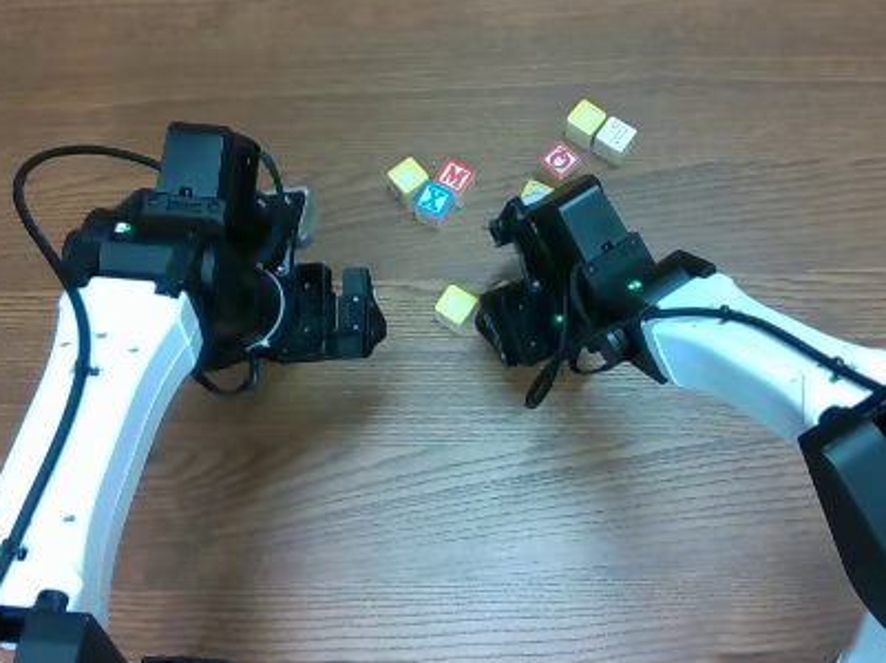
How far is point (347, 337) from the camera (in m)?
0.714
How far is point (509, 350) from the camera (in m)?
0.842
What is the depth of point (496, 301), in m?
0.822
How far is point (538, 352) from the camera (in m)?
0.823
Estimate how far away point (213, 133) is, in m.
0.615
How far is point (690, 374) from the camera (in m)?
0.628
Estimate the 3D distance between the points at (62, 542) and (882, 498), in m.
0.366
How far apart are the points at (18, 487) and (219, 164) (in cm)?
23.8
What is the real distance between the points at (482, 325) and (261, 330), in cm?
27.1
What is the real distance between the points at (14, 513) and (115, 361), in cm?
8.7
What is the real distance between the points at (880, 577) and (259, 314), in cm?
40.0
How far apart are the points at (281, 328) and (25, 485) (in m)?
0.263
